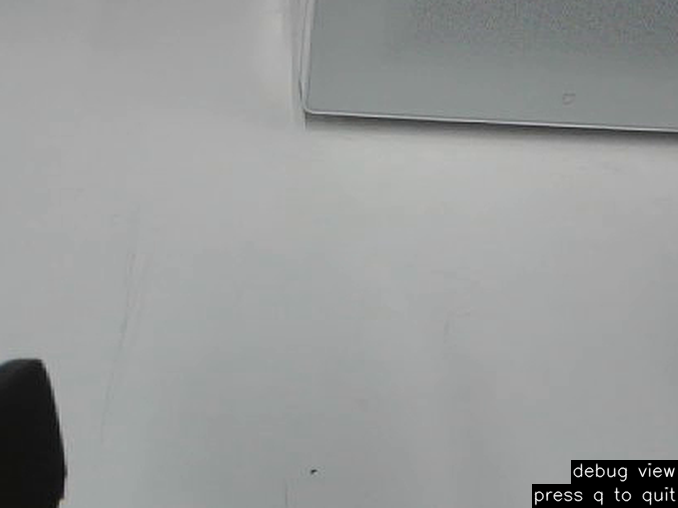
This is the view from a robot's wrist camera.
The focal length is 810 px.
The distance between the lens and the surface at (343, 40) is 0.40 m.
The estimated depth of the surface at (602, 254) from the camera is 0.41 m.
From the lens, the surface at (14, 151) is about 0.44 m away.
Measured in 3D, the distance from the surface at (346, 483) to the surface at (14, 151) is 0.25 m.
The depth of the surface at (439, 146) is 0.45 m.
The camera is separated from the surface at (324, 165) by 0.44 m.
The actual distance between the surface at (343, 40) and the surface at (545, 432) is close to 0.21 m.
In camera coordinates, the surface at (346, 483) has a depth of 0.33 m.
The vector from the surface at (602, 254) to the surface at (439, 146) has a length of 0.11 m.
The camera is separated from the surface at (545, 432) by 0.34 m.
